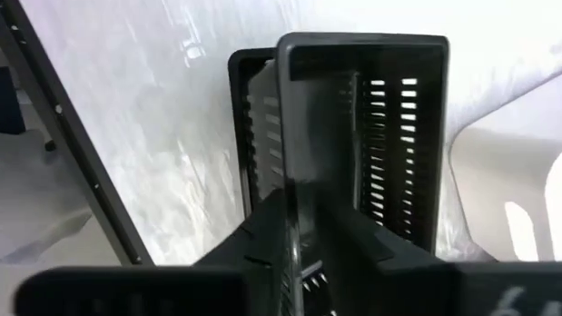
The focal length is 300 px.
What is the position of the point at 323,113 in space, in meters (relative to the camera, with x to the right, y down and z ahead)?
(0.025, -0.026, 0.175)

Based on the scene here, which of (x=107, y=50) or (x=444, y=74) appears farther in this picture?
(x=107, y=50)

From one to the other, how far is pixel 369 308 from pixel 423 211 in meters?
0.122

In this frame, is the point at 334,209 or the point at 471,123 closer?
the point at 334,209

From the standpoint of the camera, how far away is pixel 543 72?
247mm

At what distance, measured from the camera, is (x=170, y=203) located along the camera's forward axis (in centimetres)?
20.7

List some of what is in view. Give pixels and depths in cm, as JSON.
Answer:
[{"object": "black basket", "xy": [389, 130], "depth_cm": 17.7}]

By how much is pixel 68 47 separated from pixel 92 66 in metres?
0.015

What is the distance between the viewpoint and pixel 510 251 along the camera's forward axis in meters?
0.223

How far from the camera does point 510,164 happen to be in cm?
18.7

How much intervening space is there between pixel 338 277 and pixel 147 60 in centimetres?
16.6

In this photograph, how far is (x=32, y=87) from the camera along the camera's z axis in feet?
0.556

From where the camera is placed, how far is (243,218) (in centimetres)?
22.2

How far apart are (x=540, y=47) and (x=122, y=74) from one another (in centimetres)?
31.8

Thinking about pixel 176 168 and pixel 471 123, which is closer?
pixel 176 168

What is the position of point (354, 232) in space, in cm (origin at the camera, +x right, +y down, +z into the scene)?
(1.8, 1.9, 7.4)

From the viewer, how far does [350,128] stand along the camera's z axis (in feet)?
0.616

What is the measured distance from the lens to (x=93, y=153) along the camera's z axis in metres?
0.187
